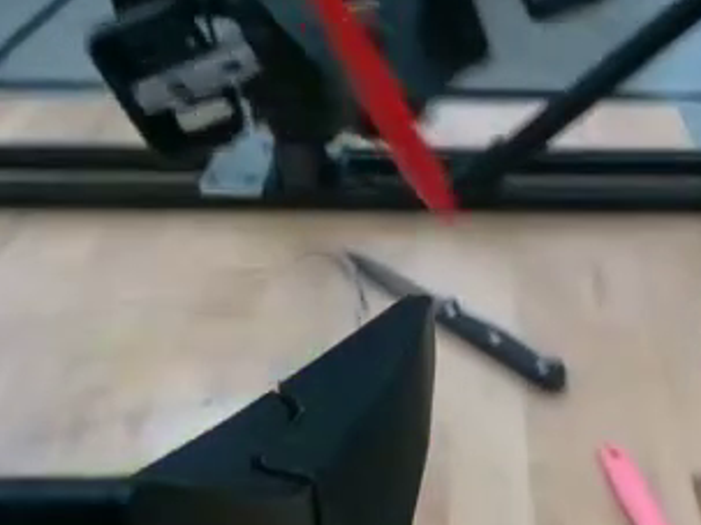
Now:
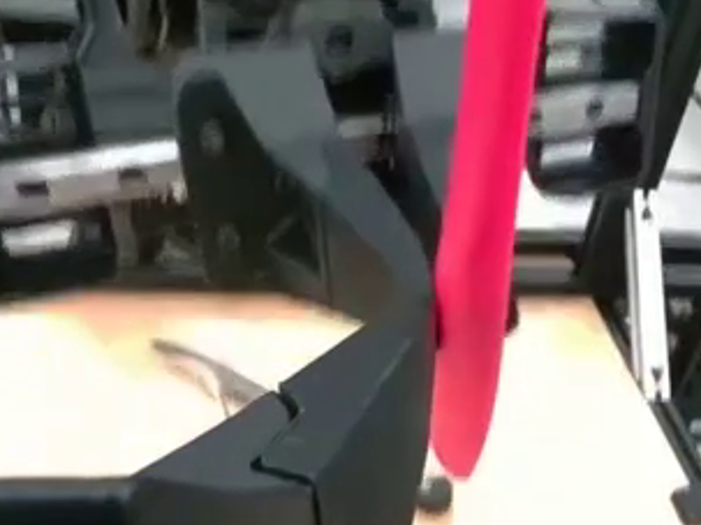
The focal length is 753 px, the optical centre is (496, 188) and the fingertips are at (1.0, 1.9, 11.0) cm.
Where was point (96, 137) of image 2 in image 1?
[211, 48]
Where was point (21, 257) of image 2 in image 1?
[192, 133]
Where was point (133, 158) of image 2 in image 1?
[231, 55]
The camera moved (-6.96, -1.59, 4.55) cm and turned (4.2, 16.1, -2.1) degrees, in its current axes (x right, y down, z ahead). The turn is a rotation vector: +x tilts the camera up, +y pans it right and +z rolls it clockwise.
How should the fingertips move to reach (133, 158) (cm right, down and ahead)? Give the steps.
Match in image 1: (231, 55)
Lens distortion: small
With the camera's turn undone = (231, 55) rotated by (-4.2, -16.1, 2.1) degrees = (-31, 80)
Shift in x = -31 - 133 = -164 px
Pixels from centre = -31 - 496 = -527 px
Depth = (focal length * move right - pixels from centre * move ahead) / shift = (753 * (-6.96) - (-527) * 4.55) / (-164) = (-5240.88 - (-2397.85)) / (-164) = -2843.03 / (-164) = 17.3 cm
Right of the camera = (x - centre x) * depth / focal length = (133 - 496) * 17.3 / 753 = -8.3 cm
Down from the camera = (y - centre y) * depth / focal length = (158 - 188) * 17.3 / 753 = -0.7 cm
From the fingertips = (right, down, depth) - fingertips = (-8.3, -0.7, 17.3) - (1.0, 1.9, 11.0) = (-9.3, -2.6, 6.3) cm
Is that point where the fingertips would close? no
